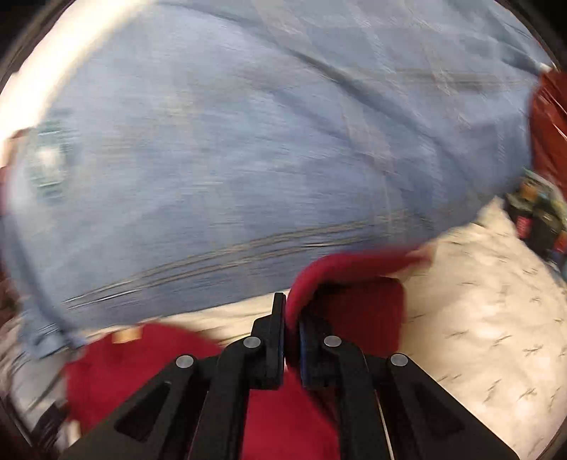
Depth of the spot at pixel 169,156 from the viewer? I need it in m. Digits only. 0.179
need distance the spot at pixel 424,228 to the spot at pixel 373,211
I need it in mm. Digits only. 75
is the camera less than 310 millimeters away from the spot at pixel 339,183 Yes
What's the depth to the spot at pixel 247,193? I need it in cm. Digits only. 19.5
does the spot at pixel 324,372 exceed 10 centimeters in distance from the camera No
